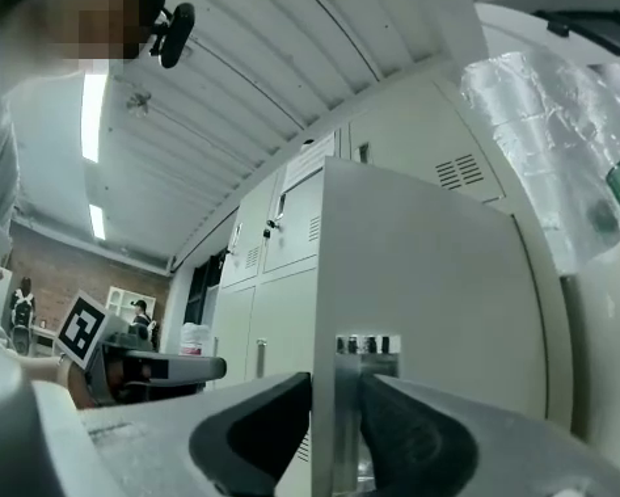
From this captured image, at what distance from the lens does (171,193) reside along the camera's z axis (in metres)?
2.480

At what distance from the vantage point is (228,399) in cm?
6.4

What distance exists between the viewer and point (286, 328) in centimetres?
40.2

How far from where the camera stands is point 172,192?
2.456 meters

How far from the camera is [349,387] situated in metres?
0.095

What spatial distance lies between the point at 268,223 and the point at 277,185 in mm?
206

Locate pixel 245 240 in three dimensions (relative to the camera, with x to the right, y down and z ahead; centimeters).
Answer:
(-23.7, -3.1, 72.8)

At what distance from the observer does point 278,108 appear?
152.4 cm

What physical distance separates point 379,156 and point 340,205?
344mm

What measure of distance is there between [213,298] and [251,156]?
2185mm

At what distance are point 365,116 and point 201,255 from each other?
377.7cm

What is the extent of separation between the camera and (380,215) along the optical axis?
13.6 centimetres

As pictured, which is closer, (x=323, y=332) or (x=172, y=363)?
(x=323, y=332)

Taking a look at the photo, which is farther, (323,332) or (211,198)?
(211,198)

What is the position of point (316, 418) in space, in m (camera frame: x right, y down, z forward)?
(0.001, 0.095, 0.087)

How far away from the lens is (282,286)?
1.527ft

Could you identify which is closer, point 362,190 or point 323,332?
point 323,332

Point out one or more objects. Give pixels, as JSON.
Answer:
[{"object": "door", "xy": [441, 268]}, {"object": "metal latch plate", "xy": [355, 428]}]
